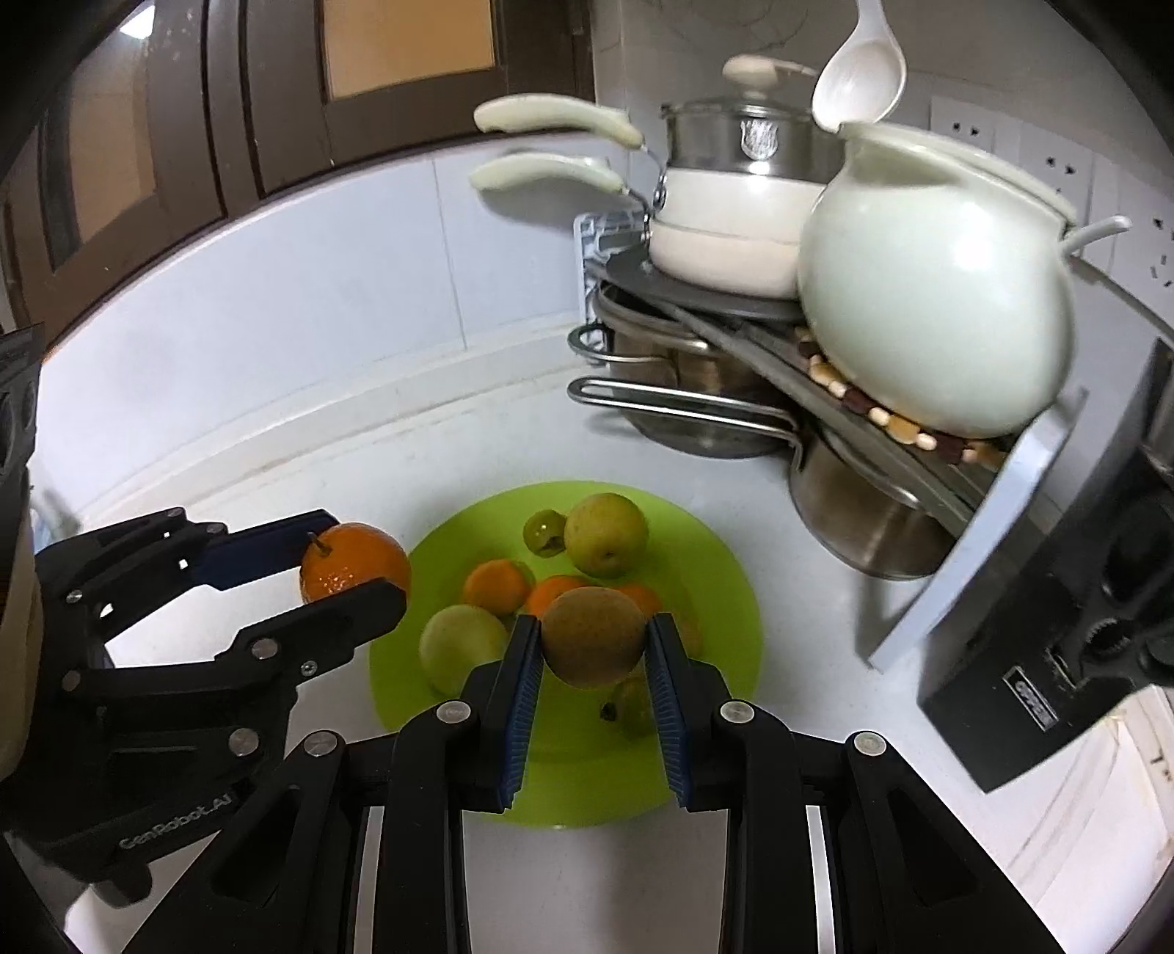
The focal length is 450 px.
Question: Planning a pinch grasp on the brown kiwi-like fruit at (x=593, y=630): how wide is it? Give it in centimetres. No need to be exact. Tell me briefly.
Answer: Around 3 centimeters across.

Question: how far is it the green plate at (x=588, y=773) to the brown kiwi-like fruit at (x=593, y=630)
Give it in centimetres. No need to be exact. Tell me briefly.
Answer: About 12 centimeters, straight-line.

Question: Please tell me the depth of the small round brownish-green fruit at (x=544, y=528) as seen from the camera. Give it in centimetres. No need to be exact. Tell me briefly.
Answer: Approximately 28 centimeters.

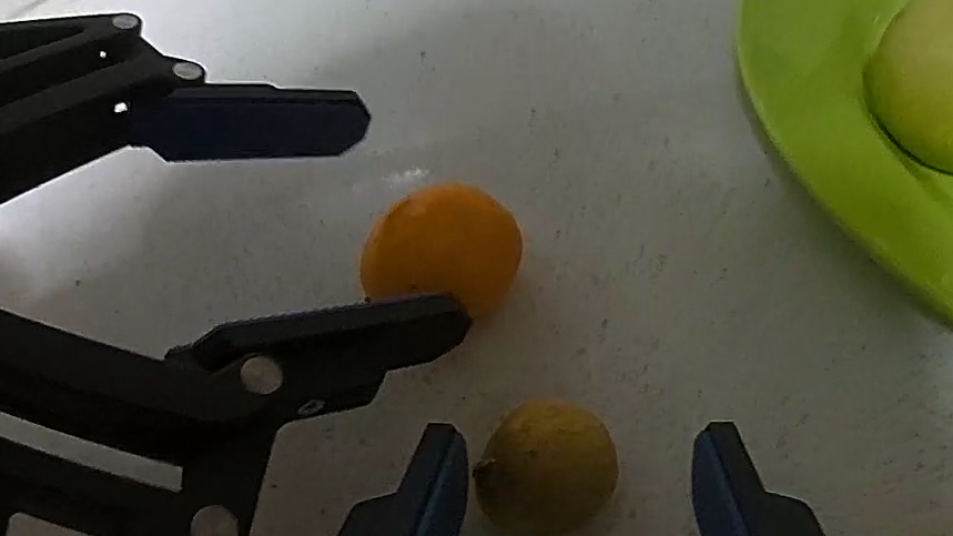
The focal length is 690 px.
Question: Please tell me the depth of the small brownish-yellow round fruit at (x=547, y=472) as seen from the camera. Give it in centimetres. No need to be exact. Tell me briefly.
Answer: Approximately 12 centimeters.

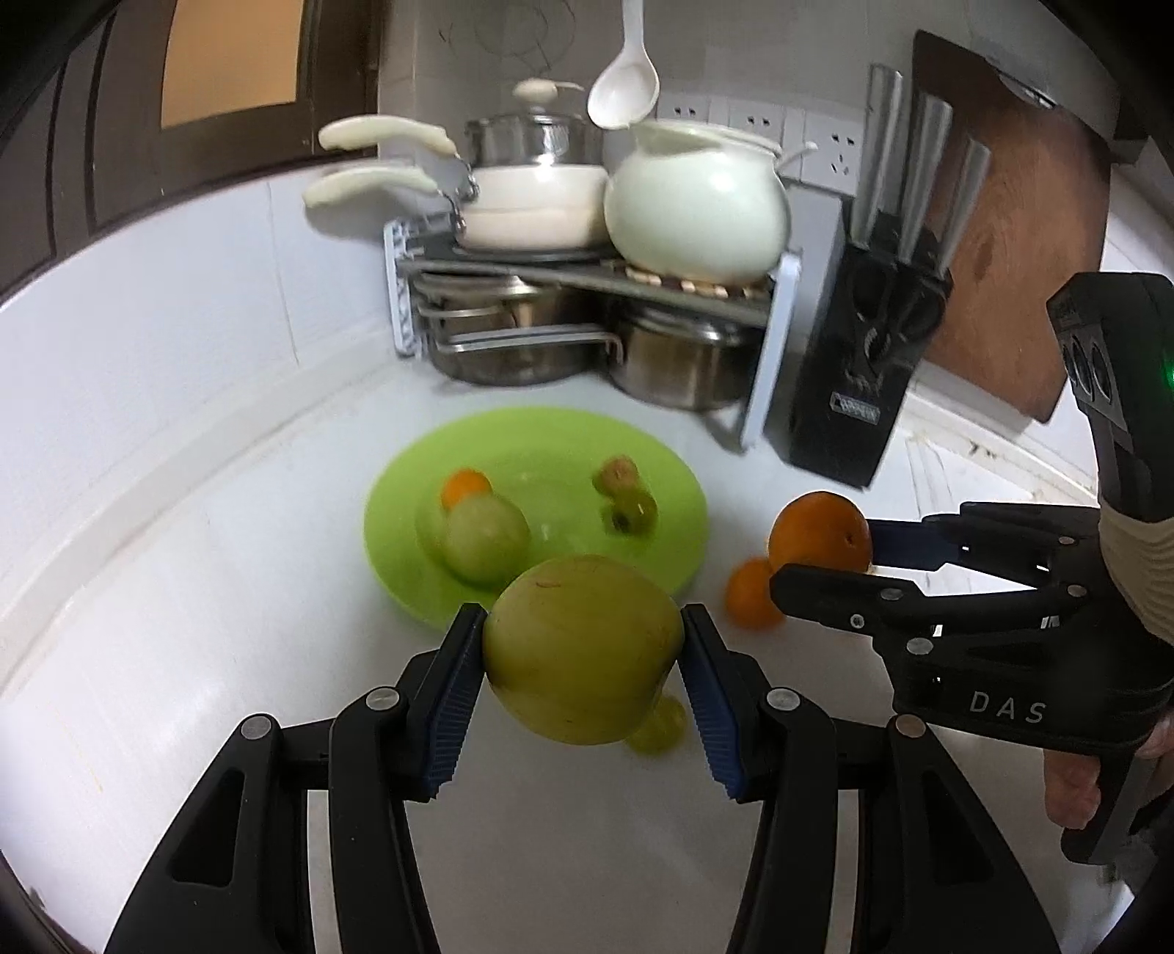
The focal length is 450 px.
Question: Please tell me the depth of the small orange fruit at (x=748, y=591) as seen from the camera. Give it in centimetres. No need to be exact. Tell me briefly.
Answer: Approximately 23 centimeters.

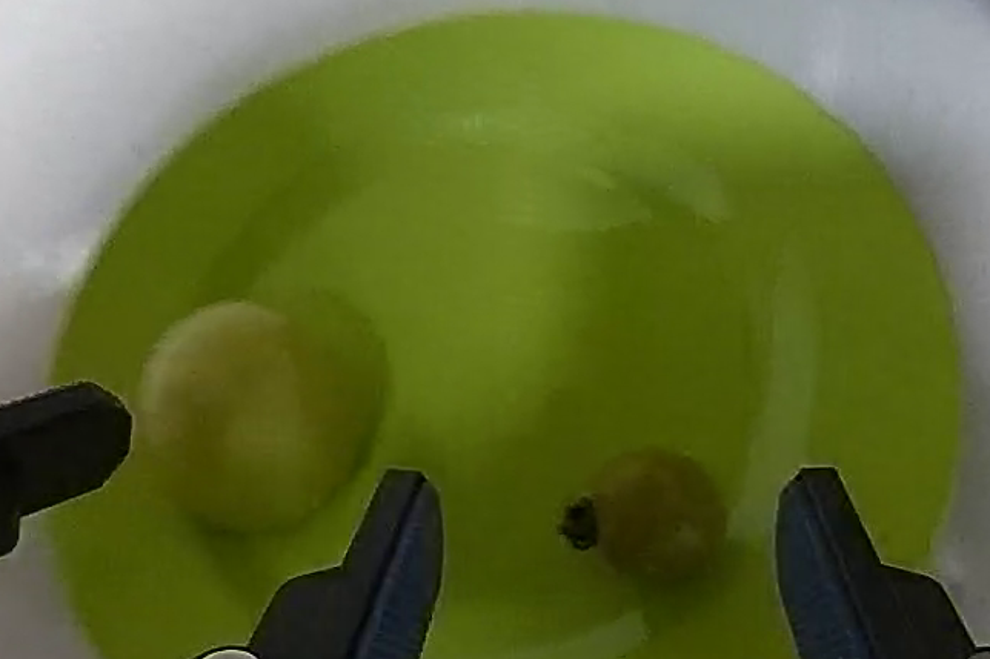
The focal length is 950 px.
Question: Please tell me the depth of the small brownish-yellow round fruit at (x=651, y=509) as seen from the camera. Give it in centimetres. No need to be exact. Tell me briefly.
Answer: Approximately 18 centimeters.

